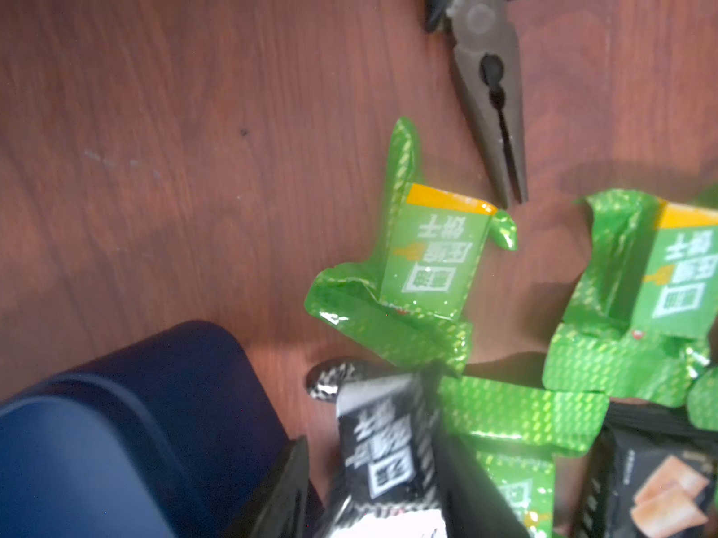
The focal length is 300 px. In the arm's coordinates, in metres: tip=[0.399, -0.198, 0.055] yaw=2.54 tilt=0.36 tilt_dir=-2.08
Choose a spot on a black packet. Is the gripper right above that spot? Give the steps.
Black packet: at (650, 438)
Spot straight below the gripper: (378, 421)
Gap right in the image ~ 0.111 m
Gap up in the image ~ -0.016 m
Image right, in the arm's axes = (cos(yaw), sin(yaw)) = (cos(2.54), sin(2.54)) = (-0.824, 0.566)
Image up, in the arm's axes = (-sin(yaw), cos(yaw)) = (-0.566, -0.824)
Move = gap right * image right + gap up * image up = 0.111 * (-0.824, 0.566) + (-0.016) * (-0.566, -0.824) = (-0.082, 0.076) m
Goal = tip + move = (0.399, -0.198) + (-0.082, 0.076) = (0.317, -0.122) m
Distance to move = sqrt((-0.082)**2 + 0.076**2) = 0.112 m
Lined up (within 0.02 m)? 0.112 >= 0.02, so no
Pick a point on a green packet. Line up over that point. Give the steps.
Green packet: at (629, 344)
Spot straight below the gripper: (378, 421)
Gap right in the image ~ 0.093 m
Gap up in the image ~ 0.023 m
Image right, in the arm's axes = (cos(yaw), sin(yaw)) = (cos(2.54), sin(2.54)) = (-0.824, 0.566)
Image up, in the arm's axes = (-sin(yaw), cos(yaw)) = (-0.566, -0.824)
Move = gap right * image right + gap up * image up = 0.093 * (-0.824, 0.566) + 0.023 * (-0.566, -0.824) = (-0.090, 0.034) m
Goal = tip + move = (0.399, -0.198) + (-0.090, 0.034) = (0.309, -0.164) m
Distance to move = sqrt((-0.090)**2 + 0.034**2) = 0.096 m
Lined up to begin with (within 0.02 m)? 0.096 >= 0.02, so no
